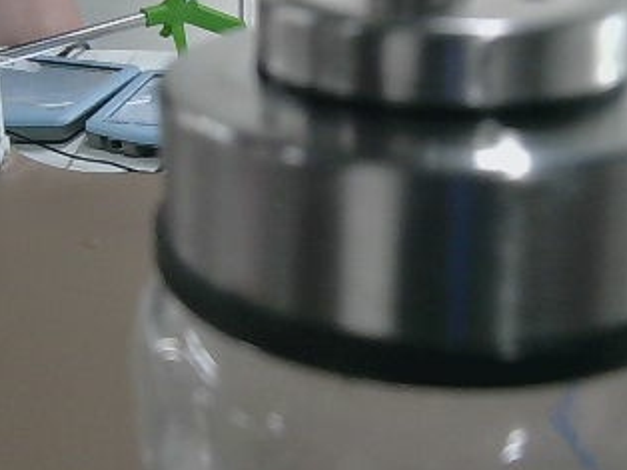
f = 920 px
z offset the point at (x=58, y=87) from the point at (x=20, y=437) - 661 mm
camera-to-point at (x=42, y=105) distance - 1035 mm
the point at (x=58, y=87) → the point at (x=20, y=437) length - 733 mm
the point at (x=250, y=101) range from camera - 337 mm
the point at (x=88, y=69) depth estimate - 1161 mm
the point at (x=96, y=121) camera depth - 998 mm
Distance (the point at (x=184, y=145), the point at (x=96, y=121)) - 700 mm
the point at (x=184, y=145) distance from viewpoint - 331 mm
